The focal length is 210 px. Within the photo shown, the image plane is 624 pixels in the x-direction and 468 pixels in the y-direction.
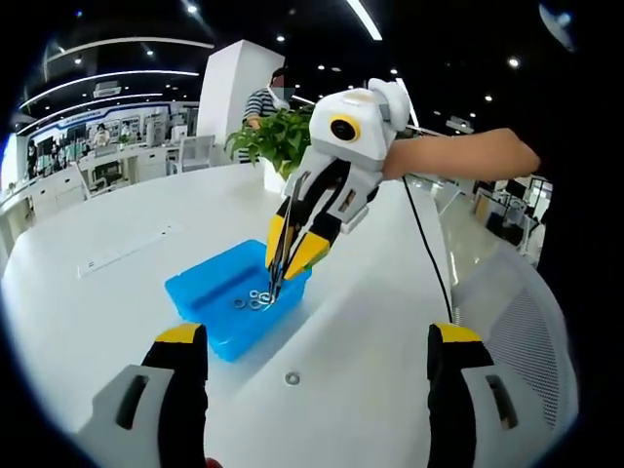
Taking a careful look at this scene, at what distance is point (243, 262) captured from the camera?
0.318 meters

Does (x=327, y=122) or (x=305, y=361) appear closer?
(x=327, y=122)

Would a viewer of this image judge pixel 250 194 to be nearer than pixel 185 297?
No

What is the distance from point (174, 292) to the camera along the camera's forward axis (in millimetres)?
204

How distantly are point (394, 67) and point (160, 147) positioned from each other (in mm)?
4219

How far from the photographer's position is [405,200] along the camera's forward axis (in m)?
1.034

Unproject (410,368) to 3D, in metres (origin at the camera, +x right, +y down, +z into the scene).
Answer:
(0.122, 0.172, 0.204)

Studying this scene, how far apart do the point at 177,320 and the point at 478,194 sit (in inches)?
240.14

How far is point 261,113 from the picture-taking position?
1313 millimetres

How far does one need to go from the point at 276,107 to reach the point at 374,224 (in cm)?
129.3

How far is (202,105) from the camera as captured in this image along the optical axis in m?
2.672

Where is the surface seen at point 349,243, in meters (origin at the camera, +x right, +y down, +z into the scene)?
(0.079, 0.020, 0.487)

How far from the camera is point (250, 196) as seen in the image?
0.671 meters

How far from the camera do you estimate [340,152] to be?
0.605 feet

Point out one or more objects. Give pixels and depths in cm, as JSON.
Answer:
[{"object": "loose washer", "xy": [291, 376], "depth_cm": 18.4}]

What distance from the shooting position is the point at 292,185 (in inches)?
7.71

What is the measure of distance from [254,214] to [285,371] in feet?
1.415

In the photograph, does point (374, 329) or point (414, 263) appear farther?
point (414, 263)
